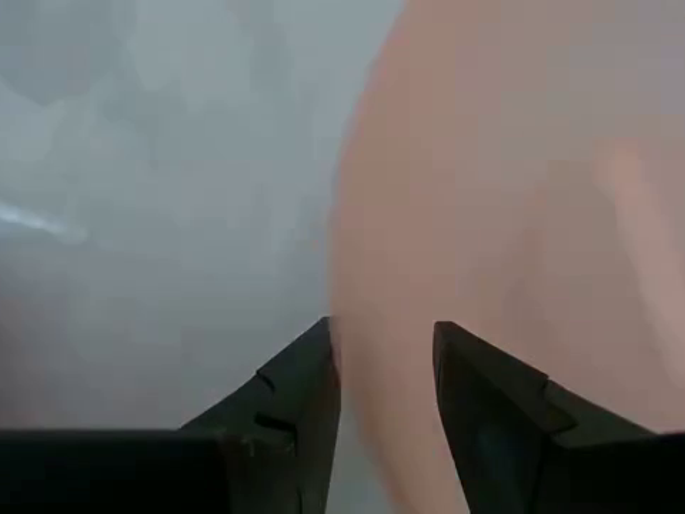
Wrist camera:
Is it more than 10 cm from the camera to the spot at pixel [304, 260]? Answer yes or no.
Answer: Yes.
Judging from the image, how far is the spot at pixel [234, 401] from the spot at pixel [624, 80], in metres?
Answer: 0.154 m.
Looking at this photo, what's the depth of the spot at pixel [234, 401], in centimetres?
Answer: 6.6 cm.
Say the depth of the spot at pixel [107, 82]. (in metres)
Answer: 0.161 m.
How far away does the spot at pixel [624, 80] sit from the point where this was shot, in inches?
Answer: 5.8 in.
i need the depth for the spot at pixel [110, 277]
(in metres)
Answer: 0.138 m.
